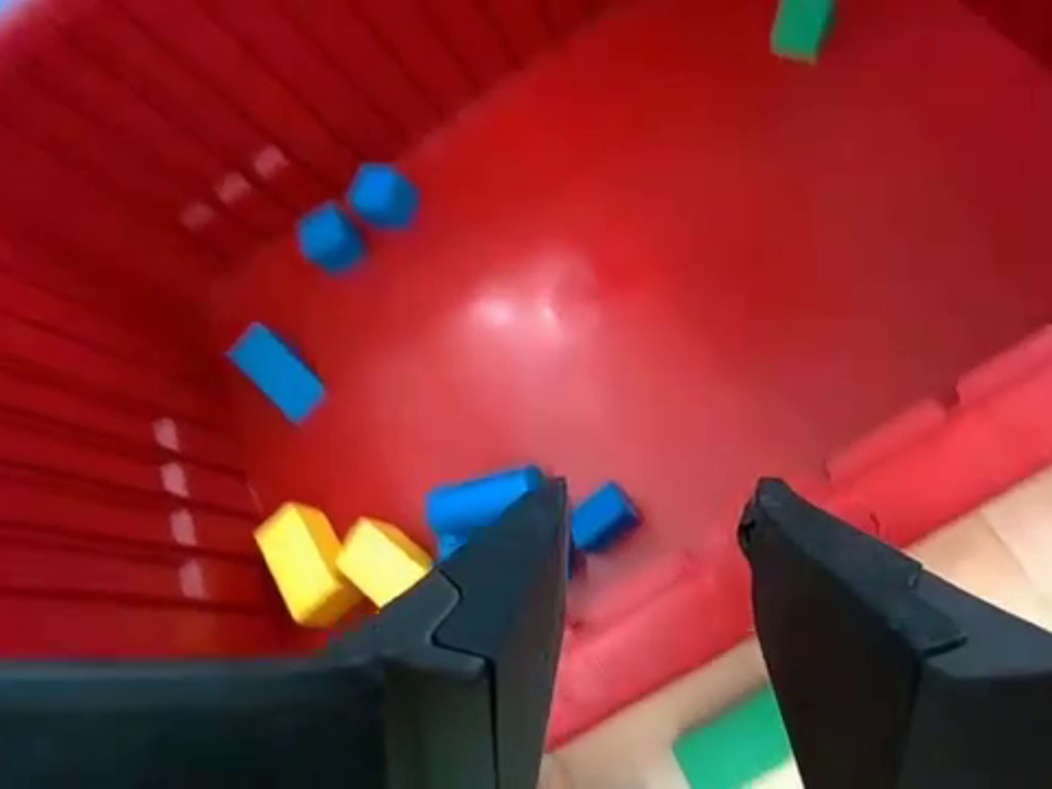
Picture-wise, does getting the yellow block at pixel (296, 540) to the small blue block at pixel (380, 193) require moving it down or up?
up
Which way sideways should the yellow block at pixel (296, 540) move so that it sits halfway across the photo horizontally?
right
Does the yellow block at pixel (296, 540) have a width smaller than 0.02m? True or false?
False
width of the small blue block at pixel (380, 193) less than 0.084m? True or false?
True
